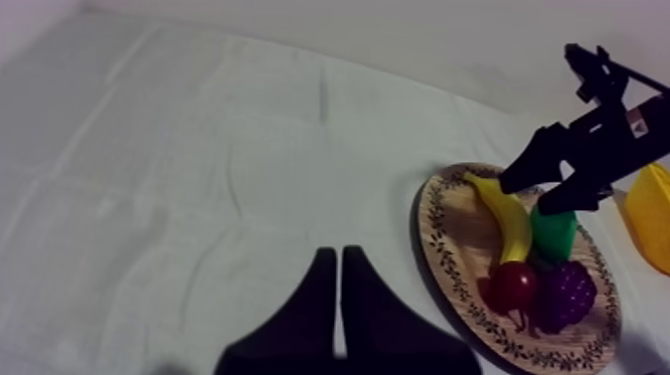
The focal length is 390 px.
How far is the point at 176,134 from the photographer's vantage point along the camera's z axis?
41.2 cm

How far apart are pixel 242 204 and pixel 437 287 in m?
0.203

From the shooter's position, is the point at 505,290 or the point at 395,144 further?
the point at 395,144

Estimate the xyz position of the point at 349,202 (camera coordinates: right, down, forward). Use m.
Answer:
(0.015, 0.016, 0.407)

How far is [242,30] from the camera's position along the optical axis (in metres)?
0.611

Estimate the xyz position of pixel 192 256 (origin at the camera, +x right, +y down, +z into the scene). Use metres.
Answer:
(-0.122, 0.059, 0.315)

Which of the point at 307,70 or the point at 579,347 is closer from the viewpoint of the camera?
the point at 579,347

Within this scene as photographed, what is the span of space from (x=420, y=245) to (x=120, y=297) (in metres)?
0.286

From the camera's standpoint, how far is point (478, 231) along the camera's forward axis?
42.1cm

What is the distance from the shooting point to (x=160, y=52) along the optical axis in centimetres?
51.3

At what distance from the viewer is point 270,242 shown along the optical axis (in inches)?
13.58

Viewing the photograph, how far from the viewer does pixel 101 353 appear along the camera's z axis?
9.29 inches

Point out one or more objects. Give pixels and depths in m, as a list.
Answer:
- yellow basket [656, 218]: 0.494 m

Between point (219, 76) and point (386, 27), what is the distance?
0.954ft

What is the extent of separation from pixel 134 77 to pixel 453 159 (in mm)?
454

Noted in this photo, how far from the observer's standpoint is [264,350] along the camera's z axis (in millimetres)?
67

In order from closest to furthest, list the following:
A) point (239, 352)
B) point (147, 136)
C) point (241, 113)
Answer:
point (239, 352) < point (147, 136) < point (241, 113)

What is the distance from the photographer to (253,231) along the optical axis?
1.145 ft
